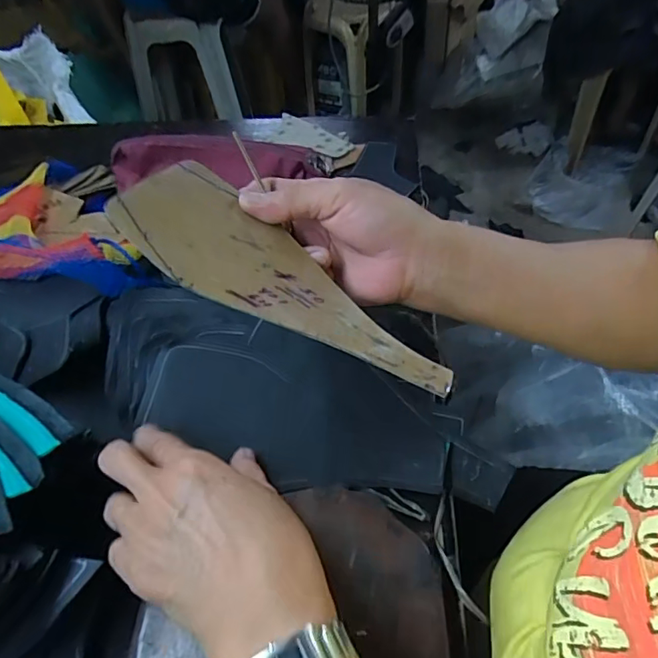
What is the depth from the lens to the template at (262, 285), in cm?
28.3
